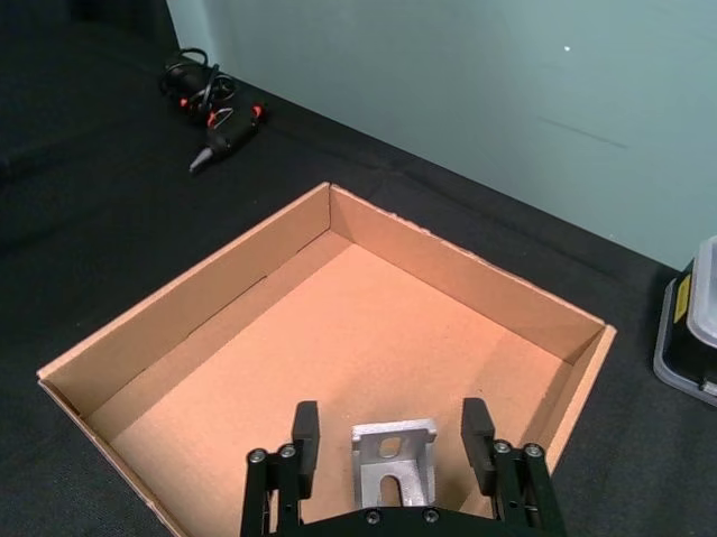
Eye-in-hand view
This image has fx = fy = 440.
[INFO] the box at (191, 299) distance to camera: 250 mm
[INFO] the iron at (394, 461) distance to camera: 203 mm
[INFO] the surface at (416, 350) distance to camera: 262 mm
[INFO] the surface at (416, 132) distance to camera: 746 mm
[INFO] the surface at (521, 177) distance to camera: 666 mm
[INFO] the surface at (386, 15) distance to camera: 662 mm
